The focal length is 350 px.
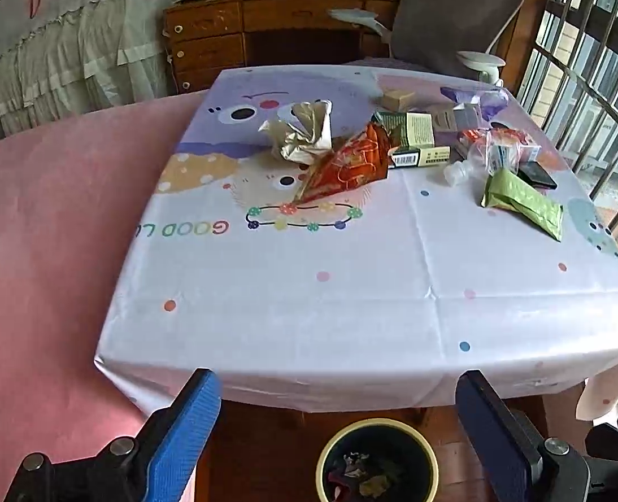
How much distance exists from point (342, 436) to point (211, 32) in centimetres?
158.5

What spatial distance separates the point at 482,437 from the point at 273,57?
64.95 inches

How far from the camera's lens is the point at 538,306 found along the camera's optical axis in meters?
0.32

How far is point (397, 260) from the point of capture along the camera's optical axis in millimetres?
362

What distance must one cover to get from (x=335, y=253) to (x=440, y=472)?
2.534 feet

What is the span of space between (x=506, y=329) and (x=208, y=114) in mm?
572

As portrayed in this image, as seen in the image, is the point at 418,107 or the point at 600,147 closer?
the point at 418,107

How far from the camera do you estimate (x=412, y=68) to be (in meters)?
1.16

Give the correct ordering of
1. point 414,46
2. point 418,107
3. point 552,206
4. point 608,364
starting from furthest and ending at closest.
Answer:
point 414,46 → point 418,107 → point 552,206 → point 608,364

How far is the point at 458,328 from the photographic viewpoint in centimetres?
31.0

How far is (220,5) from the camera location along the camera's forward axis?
118.1 cm

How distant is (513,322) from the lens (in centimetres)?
31.1

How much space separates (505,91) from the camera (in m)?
0.69

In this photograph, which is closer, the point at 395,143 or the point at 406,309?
the point at 406,309

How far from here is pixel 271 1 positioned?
117.5cm

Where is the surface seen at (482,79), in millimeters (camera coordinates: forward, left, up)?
(968, -565, 598)

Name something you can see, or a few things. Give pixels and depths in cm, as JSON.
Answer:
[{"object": "dark green box", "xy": [408, 136], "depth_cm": 47.6}, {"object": "green packet", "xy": [523, 204], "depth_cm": 39.5}, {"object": "orange snack bag", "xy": [351, 167], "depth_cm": 39.9}, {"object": "table", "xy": [379, 294], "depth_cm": 33.7}, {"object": "crumpled silver wrapper", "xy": [303, 133], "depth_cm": 43.6}, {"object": "bin", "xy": [378, 472], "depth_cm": 72.6}]

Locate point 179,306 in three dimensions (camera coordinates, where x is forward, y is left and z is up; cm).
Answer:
(33.3, 13.2, -5.4)
